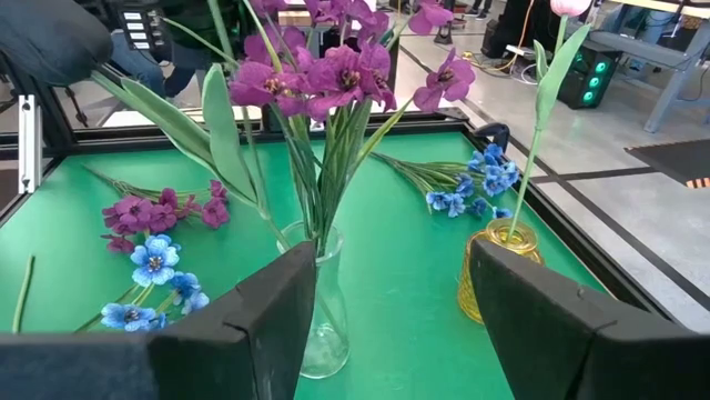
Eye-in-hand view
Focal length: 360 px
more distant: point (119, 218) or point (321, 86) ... Point (119, 218).
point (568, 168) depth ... 2.2 m.
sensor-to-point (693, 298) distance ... 1.4 m.
